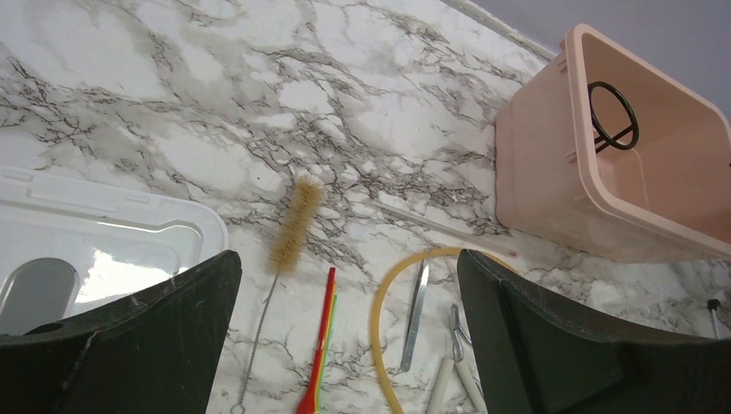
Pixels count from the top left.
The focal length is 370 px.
In 3D, how far are the fingertips from the tan bristle brush seen at <308, 187>? No need to be exact. Reply in plain English.
It's 21 centimeters.

How far are the gripper fingertips from the curved tan rubber tube seen at <445, 250>? No need to be exact. Reply in plain English.
Around 27 centimeters to the curved tan rubber tube seen at <445, 250>.

